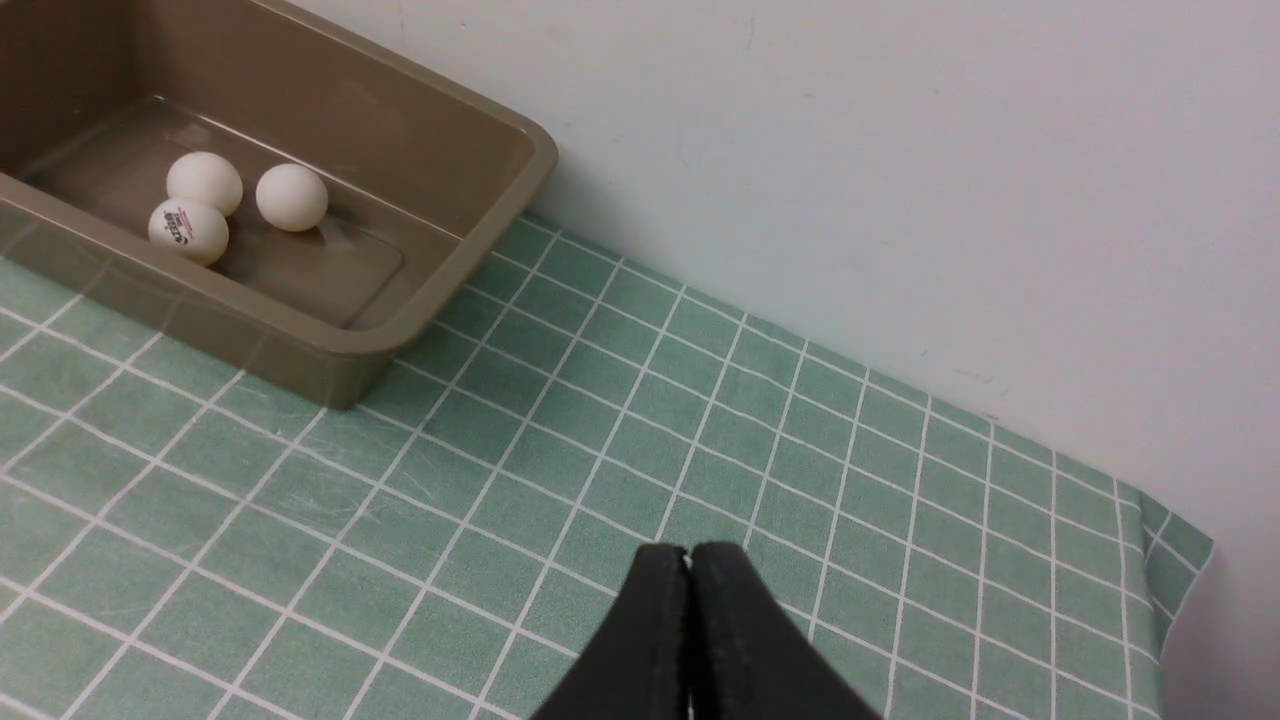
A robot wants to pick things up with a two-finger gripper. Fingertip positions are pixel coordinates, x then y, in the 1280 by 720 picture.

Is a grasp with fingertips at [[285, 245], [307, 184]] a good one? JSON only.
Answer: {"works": true}

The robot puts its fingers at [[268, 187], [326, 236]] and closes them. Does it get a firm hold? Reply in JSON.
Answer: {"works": true}

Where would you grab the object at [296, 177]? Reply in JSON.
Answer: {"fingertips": [[251, 177], [316, 255]]}

